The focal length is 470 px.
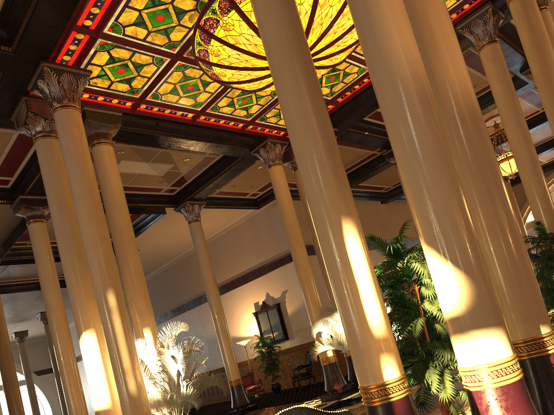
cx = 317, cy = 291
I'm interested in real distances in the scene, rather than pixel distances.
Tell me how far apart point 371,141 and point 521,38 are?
5566 millimetres

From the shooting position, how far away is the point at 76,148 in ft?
20.9

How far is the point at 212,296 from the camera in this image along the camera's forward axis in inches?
495

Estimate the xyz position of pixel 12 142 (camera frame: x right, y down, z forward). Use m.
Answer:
(-5.35, -2.62, 8.27)

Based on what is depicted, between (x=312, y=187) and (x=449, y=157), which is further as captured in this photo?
(x=312, y=187)

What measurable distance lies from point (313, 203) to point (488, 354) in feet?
5.45

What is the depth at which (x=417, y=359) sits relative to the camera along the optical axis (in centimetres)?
390

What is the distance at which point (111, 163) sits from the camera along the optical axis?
759cm

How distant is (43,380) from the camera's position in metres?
29.4

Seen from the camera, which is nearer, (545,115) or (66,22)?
(66,22)

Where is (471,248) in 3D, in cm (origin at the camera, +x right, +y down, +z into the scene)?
(96, -26, 289)

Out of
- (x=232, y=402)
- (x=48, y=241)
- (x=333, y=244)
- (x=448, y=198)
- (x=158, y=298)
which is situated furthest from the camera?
(x=158, y=298)

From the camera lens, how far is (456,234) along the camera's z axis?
9.46 feet

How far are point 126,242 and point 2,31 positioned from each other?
308cm

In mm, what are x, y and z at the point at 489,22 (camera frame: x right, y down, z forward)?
(2898, -4522, 7921)

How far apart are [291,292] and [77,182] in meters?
9.71

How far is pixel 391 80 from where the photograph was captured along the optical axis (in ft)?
9.90

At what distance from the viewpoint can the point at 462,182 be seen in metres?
3.64

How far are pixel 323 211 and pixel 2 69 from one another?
548 centimetres

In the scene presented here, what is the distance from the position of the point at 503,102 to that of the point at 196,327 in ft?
48.6

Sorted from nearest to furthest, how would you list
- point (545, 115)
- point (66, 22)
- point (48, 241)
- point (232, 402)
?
1. point (66, 22)
2. point (48, 241)
3. point (232, 402)
4. point (545, 115)

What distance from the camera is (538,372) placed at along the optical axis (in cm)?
341

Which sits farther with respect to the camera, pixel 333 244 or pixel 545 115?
pixel 545 115
